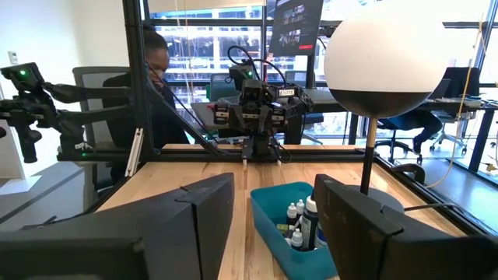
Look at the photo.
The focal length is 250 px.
- three-part gripper move to the teal box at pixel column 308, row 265 (inches; count right and up and forward as positive): [2.5, -8.5, 6.2]
- the bottle at pixel column 310, row 213 left or right of hand: right
- gripper approach distance the bottle at pixel column 310, row 213 (inches): 9.2
